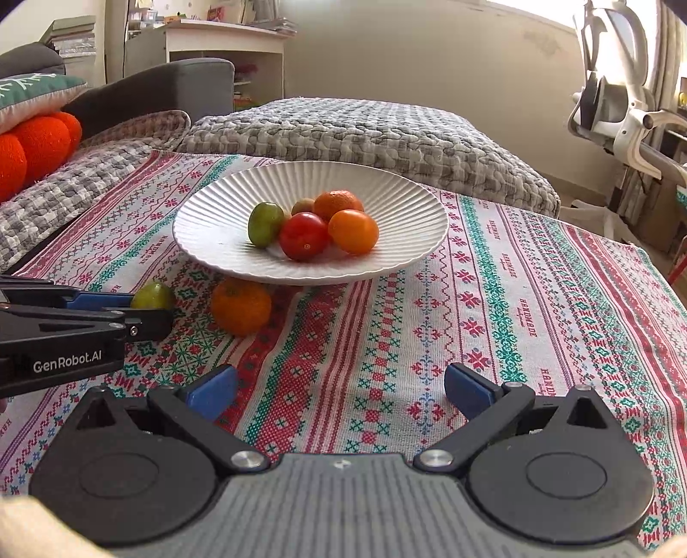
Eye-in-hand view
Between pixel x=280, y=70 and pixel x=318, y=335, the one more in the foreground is pixel x=318, y=335.
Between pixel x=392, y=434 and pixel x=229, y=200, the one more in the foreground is pixel x=392, y=434.
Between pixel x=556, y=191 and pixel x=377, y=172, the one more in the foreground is pixel x=377, y=172.
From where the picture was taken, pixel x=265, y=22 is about 123 centimeters away.
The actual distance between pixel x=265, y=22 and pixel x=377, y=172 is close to 168 centimeters.
